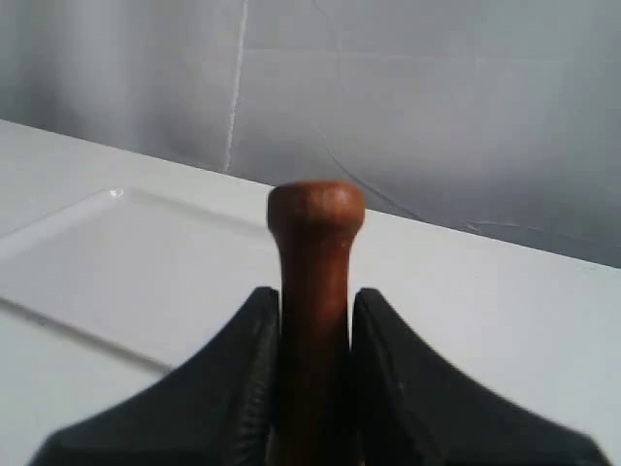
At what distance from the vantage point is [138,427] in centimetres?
6.1

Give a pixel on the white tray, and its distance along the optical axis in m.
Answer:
[117, 273], 0.408 m

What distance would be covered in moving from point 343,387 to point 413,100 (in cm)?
53.2

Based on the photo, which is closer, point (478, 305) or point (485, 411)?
point (485, 411)

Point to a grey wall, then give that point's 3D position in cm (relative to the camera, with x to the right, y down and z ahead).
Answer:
(437, 108), at (15.7, -12.9, 59.0)

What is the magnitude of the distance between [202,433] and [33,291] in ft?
1.23

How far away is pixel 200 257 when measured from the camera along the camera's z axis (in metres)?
0.44

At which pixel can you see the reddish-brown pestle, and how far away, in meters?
(315, 263), 0.109 meters

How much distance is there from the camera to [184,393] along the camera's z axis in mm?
71

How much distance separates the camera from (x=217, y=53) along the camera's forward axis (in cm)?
64.1

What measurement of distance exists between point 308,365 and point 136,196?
18.51 inches

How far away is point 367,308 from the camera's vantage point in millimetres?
106

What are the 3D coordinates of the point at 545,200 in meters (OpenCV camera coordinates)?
(0.287, -0.016, 0.585)

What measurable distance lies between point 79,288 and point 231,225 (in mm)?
163

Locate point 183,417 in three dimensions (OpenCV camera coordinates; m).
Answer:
(-0.017, 0.027, 0.064)

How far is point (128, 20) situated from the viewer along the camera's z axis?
2.117 feet

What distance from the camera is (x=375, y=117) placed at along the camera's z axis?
62.0 centimetres

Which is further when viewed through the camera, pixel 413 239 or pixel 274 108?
pixel 274 108

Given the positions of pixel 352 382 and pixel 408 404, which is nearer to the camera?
pixel 408 404

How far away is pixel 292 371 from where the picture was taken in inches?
4.38
